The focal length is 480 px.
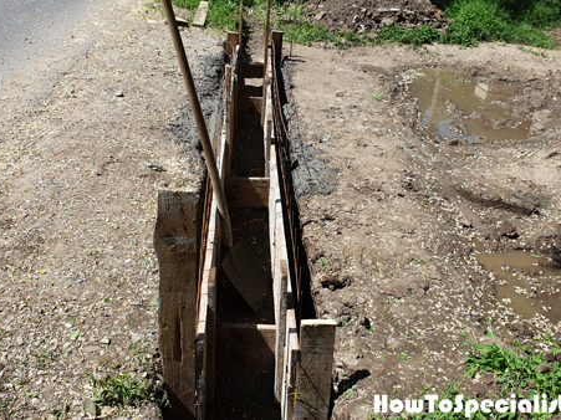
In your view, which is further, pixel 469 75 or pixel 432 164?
pixel 469 75

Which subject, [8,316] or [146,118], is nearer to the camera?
[8,316]

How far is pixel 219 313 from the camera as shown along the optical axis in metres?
4.62

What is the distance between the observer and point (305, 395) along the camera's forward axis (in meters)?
3.22

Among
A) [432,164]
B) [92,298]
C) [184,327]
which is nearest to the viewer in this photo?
[184,327]

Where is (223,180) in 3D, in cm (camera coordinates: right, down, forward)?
(-66, -34, 554)

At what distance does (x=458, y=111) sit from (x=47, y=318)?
336 inches

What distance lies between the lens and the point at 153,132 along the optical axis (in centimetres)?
738

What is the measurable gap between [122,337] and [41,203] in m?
2.44

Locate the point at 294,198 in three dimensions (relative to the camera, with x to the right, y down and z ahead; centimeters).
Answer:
(18, -16, 641)

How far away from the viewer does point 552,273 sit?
18.2ft

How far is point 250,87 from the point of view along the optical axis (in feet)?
32.7

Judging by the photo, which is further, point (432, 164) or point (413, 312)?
point (432, 164)

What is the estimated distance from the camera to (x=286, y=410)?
3.33 m

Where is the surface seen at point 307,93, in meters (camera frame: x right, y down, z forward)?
(0.55, -2.37, 9.90)

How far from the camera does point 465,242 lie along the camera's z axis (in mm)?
5806

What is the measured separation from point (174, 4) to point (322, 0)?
4913 millimetres

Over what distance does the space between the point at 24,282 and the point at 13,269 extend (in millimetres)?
269

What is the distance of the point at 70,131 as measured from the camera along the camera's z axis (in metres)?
7.10

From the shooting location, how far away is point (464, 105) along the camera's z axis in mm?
10281

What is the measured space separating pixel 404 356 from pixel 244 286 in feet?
5.21

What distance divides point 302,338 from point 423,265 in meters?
2.78

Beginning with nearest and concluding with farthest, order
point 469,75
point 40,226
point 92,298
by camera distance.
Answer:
point 92,298
point 40,226
point 469,75
